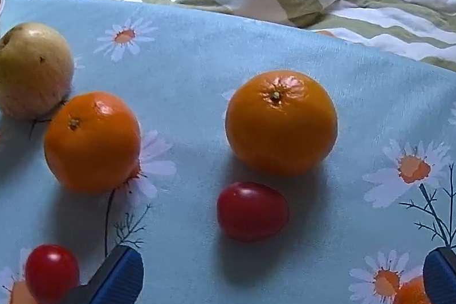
Question: How broad is the small red tomato @ [252, 211] in centimetres? Number only.
Answer: 3.5

